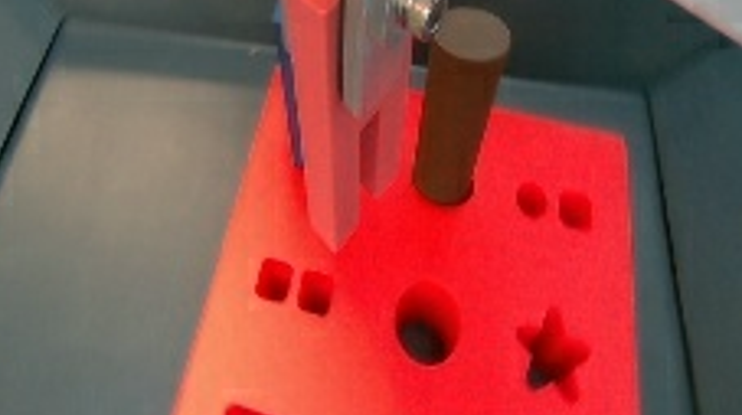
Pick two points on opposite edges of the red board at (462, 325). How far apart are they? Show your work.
Real span ≈ 23.3 cm
Edge pixels: (204, 325), (632, 325)
Span in pixels = 632 − 204 = 428 px
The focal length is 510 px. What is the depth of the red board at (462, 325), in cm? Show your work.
Distance = focal length × real span ÷ span in pixels = 510 × 23.3 ÷ 428 = 27.8 cm
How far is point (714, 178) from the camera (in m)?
0.329
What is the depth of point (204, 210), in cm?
37.0
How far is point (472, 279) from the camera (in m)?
0.287
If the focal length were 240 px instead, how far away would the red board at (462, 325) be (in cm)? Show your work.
Distance = focal length × real span ÷ span in pixels = 240 × 23.3 ÷ 428 = 13.1 cm
